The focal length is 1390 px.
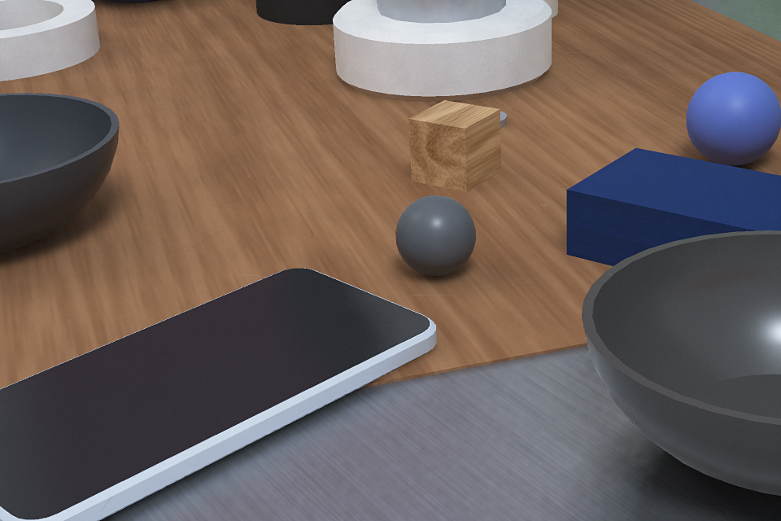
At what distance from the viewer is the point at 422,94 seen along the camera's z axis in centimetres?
69.8

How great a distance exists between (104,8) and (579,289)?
1.723 ft

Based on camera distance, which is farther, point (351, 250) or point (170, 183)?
point (170, 183)

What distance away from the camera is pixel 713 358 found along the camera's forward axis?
430mm

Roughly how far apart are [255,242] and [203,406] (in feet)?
0.465

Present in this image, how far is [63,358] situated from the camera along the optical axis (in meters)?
0.468

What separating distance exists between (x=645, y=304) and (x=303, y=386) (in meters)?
0.108

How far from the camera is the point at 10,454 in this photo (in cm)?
39.8

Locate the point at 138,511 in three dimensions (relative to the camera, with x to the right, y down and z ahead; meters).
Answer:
(-0.070, 0.069, 0.385)

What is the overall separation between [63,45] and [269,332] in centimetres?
38.7

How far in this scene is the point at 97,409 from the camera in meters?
0.419

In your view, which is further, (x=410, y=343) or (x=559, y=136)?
(x=559, y=136)

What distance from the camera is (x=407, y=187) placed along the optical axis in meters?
0.596

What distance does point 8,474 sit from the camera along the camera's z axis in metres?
0.388

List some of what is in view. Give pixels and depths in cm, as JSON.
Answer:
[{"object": "cube", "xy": [455, 145], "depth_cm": 58.2}]

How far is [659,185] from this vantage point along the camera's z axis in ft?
1.683

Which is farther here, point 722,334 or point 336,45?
point 336,45

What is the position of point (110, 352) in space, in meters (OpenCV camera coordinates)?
(-0.091, 0.030, 0.452)
